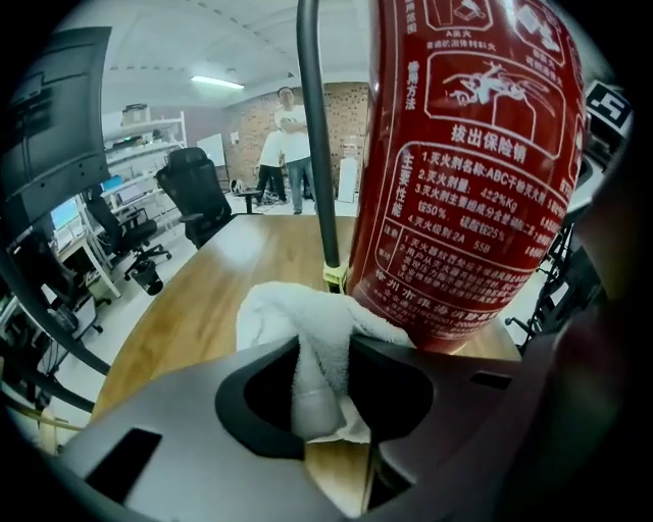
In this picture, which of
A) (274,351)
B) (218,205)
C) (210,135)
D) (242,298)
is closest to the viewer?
(274,351)

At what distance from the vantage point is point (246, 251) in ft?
0.957

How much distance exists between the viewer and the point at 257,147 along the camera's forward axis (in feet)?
10.608

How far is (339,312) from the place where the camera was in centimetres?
7.9

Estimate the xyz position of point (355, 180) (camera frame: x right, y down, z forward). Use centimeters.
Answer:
(68.7, -149.4, 288.2)

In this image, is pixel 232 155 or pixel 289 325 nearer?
pixel 289 325

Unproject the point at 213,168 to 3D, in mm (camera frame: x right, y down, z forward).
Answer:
(-925, -746, 1065)

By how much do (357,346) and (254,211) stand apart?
288.2 centimetres

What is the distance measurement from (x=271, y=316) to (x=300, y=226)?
1.040 ft

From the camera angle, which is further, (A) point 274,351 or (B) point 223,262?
(B) point 223,262

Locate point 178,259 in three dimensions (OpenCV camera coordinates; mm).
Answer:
(-1693, 52, 1434)

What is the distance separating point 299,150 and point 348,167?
1123 millimetres

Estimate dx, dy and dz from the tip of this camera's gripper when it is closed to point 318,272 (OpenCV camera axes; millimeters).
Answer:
(-12, -25, 138)

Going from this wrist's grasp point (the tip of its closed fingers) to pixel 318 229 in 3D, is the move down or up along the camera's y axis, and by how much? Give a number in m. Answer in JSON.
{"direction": "up", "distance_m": 0.115}

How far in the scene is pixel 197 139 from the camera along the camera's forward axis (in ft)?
9.545

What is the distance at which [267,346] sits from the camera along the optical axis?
7.2 centimetres

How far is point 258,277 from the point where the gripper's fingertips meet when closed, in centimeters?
16.3

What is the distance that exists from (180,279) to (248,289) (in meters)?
0.143

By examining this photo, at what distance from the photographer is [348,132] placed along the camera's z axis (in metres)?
2.595

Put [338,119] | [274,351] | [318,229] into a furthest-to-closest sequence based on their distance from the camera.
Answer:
[338,119]
[318,229]
[274,351]

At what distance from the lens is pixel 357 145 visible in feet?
8.829

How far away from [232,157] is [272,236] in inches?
186.50

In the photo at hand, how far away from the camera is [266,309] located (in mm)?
89

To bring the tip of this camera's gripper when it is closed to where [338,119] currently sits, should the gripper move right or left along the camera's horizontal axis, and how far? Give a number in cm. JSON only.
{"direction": "right", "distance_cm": 33.4}

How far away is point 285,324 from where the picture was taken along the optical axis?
3.29 inches

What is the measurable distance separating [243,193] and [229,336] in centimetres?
131.4
